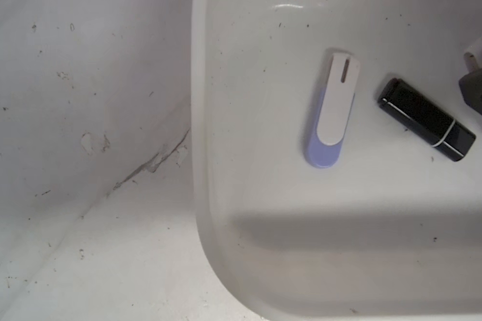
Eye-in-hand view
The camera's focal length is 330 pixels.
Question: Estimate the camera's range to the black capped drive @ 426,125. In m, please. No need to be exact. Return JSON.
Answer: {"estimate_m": 0.18}

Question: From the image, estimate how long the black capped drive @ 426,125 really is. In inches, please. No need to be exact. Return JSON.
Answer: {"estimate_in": 2}

